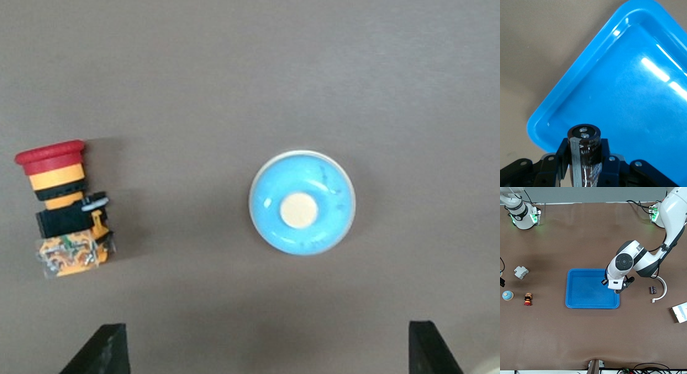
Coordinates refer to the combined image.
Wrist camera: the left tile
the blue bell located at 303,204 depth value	10.4 inches.
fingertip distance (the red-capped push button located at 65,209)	6.8 inches.
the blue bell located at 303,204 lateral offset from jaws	0.6 inches right.
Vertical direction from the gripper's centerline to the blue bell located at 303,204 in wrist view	Up.
